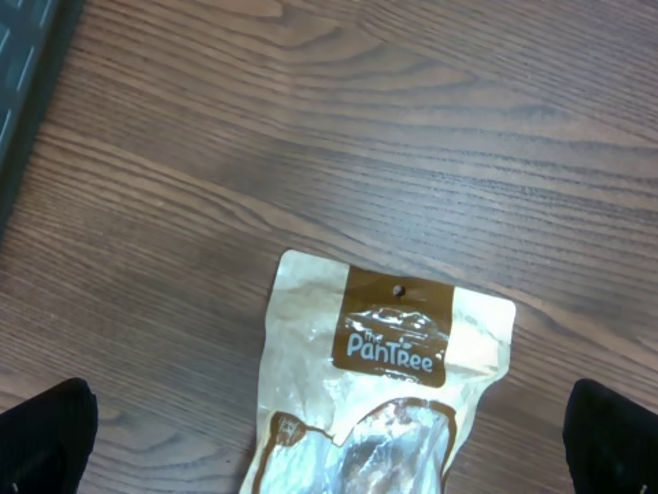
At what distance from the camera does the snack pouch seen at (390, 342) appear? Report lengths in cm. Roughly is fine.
About 27 centimetres
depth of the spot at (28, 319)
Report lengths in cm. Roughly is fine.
About 29 centimetres
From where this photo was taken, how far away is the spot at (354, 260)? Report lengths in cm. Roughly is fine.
About 29 centimetres
